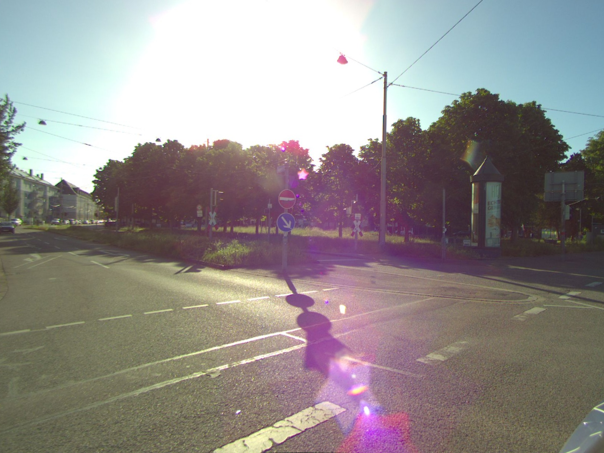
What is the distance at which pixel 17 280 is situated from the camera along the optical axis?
1010cm

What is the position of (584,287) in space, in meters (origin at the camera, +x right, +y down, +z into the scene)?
(7.35, 1.51, 9.73)

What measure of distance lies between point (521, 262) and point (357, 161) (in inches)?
599

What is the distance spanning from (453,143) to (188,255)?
23746 millimetres

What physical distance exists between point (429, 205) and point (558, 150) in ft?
41.6

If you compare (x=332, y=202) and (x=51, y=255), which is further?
(x=332, y=202)

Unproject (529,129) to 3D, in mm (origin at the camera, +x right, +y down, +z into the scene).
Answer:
(17338, -7108, 28345)

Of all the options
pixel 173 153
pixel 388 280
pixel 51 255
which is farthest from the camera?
pixel 173 153

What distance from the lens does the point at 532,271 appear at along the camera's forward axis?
1359cm

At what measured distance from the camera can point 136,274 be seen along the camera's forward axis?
36.7 ft

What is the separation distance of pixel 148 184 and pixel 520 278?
149ft

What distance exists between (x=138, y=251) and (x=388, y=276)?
44.9 ft

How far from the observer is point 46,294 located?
321 inches

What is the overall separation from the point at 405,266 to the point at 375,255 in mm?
5558

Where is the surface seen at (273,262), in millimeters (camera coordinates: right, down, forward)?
(-1101, 1327, 14297)

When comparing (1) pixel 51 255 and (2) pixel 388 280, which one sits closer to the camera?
(2) pixel 388 280

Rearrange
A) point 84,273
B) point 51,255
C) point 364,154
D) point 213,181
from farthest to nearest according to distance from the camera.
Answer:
point 213,181, point 364,154, point 51,255, point 84,273

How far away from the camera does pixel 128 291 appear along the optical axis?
8.45 metres

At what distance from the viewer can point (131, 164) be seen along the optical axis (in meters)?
57.0

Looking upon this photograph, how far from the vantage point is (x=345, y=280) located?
10521mm

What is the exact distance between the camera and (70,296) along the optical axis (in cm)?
791

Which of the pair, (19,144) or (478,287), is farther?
(19,144)

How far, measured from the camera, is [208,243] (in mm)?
17426
